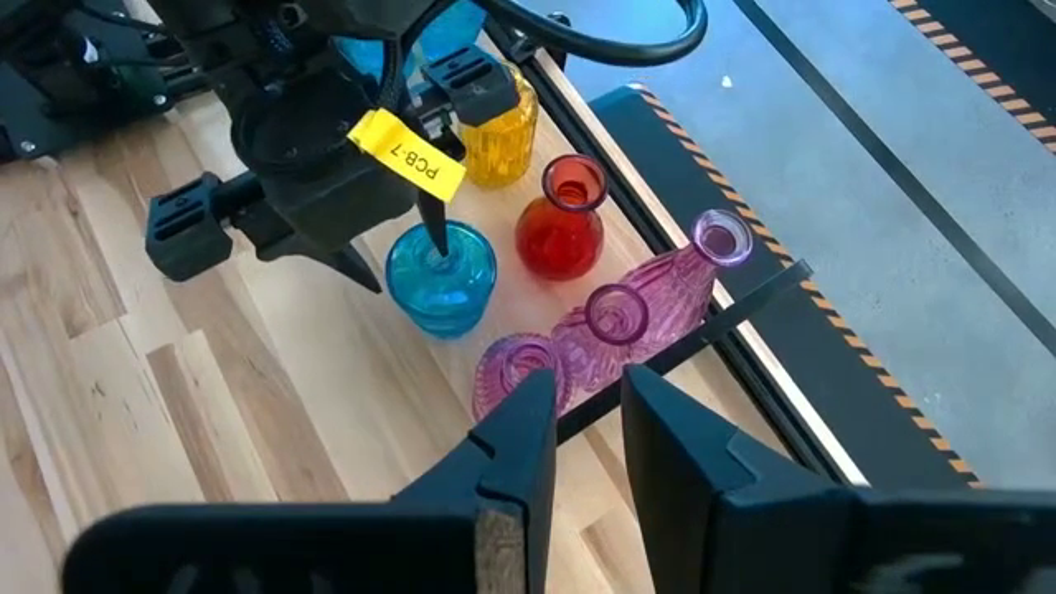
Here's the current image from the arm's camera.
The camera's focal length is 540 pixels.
If your gaze crosses the photo side to side and lands on the pink ribbed vase at (672, 281) earlier than the yellow vase at (497, 141), which edge is it heading toward, right or left? left
Quick one: tapping the pink ribbed vase at (672, 281) to move it nearer the yellow vase at (497, 141). left or right side, as seen in the image? right
Reading the photo row by row from the top, which of the yellow vase at (497, 141) or the pink ribbed vase at (672, 281) would you reach first? the yellow vase
